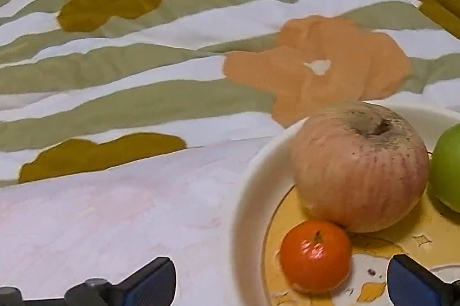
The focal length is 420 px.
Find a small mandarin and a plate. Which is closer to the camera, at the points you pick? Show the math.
Small mandarin: pixel (316, 256), depth ≈ 20.1 cm
Plate: pixel (250, 195), depth ≈ 22.7 cm
Depths: 20.1 < 22.7
Closer to the camera: small mandarin
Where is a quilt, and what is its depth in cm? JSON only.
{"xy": [177, 26], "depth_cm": 67.7}
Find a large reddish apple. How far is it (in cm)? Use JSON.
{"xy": [360, 167], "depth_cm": 19.2}
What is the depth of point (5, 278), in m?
0.223
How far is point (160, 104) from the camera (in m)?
0.572
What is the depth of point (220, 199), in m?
0.260
